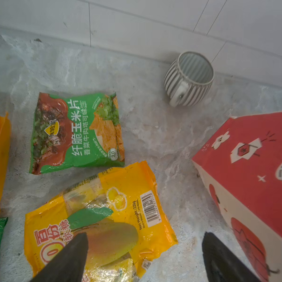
Is the yellow-orange packet at 122,220 sitting left or right of the fingertips?
a. right
b. left

b.

Along the gripper's pointing direction, how far is the fingertip plane from the yellow-orange packet at 122,220?
a. 14.1cm
b. 9.6cm
c. 6.5cm

b.

